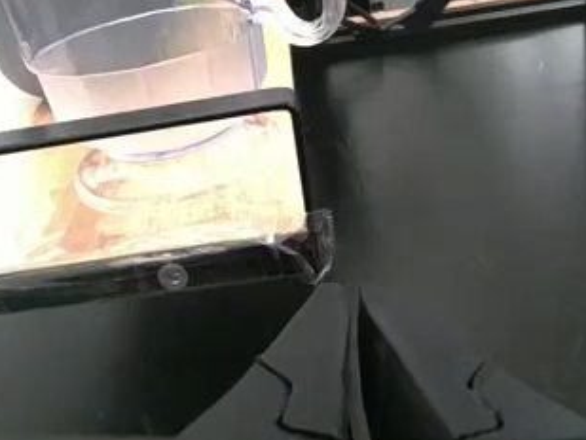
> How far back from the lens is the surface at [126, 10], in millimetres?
151 millimetres
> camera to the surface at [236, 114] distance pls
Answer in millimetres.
132 millimetres
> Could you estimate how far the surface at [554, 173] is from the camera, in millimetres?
426 millimetres
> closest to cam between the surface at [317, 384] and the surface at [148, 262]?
the surface at [317, 384]
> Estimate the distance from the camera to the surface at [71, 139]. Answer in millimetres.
134 millimetres
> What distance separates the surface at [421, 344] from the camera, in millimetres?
80 millimetres
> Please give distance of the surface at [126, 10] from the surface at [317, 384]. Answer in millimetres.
117 millimetres
